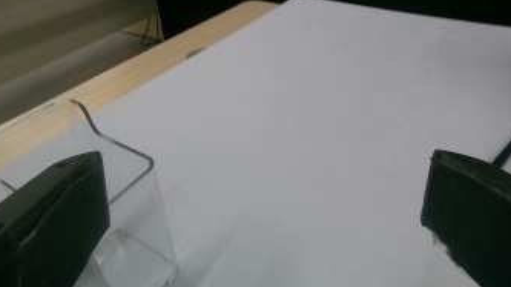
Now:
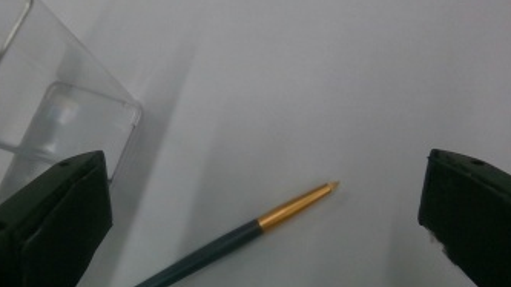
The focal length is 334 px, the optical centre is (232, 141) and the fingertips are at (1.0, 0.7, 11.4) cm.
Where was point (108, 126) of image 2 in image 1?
[147, 274]
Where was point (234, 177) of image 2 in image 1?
out of view
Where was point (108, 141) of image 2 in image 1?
out of view
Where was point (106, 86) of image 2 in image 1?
[159, 241]
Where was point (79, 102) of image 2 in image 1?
[128, 250]
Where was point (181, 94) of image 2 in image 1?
[215, 264]
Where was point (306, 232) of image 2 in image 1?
out of view
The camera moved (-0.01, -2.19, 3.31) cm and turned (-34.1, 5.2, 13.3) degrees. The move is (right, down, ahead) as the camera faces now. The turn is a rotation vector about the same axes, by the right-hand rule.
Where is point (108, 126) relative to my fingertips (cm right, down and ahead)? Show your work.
Match in image 1: (147, 274)
Lens distortion: small
Corrected for the turn = (147, 274) rotated by (34.1, -5.2, -13.3) degrees = (129, 89)
Shift in y = 89 - 126 = -37 px
Pixels from centre = 89 - 141 = -52 px
Depth = (focal length * move down - pixels from centre * move ahead) / shift = (334 * (-2.19) - (-52) * 3.31) / (-37) = (-731.46 - (-172.12)) / (-37) = -559.34 / (-37) = 15.1 cm
Right of the camera = (x - centre x) * depth / focal length = (108 - 232) * 15.1 / 334 = -5.6 cm
Down from the camera = (y - centre y) * depth / focal length = (126 - 141) * 15.1 / 334 = -0.7 cm
From the fingertips = (right, down, depth) - fingertips = (-5.6, -0.7, 15.1) - (1.0, 0.7, 11.4) = (-6.6, -1.4, 3.7) cm
Would closing now pinch that exact spot? no
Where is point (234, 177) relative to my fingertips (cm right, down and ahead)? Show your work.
Match in image 1: out of view, so can't triangulate
Estimated depth ≈ 15.9 cm
Right of the camera = (x - centre x) * depth / focal length = (234 - 232) * 15.9 / 334 = 0.1 cm
Down from the camera = (y - centre y) * depth / focal length = (177 - 141) * 15.9 / 334 = 1.7 cm
From the fingertips = (right, down, depth) - fingertips = (0.1, 1.7, 15.9) - (1.0, 0.7, 11.4) = (-0.9, 1.0, 4.5) cm
Would closing now pinch that exact spot? no
